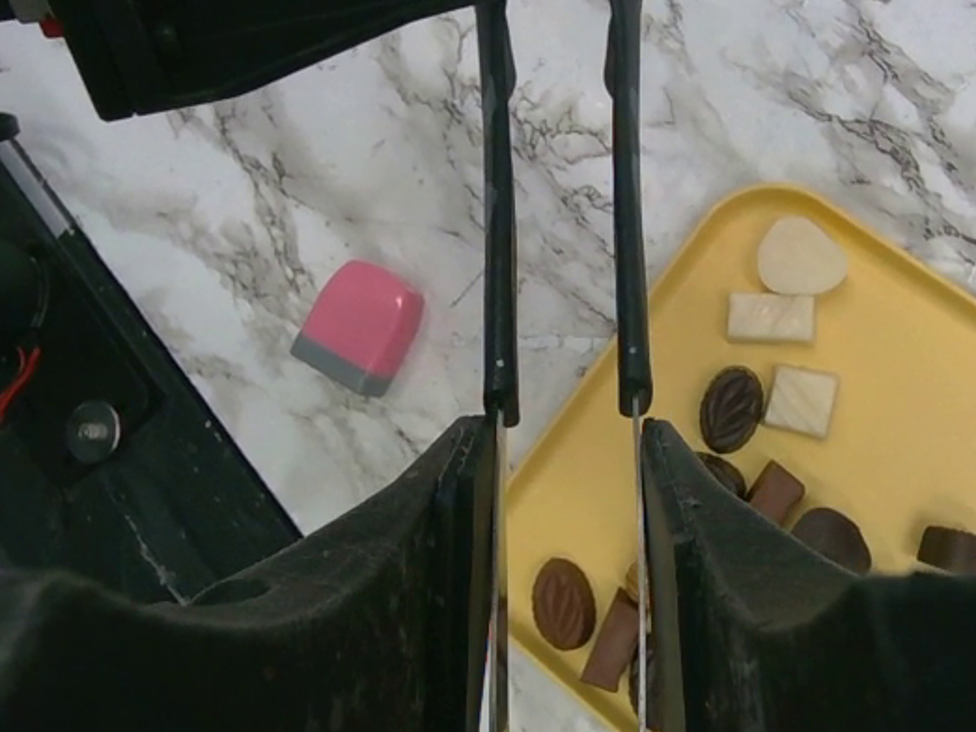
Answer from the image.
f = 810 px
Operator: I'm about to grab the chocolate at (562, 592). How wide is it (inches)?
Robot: 1.0 in
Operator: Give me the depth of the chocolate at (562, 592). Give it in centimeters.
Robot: 32.6 cm
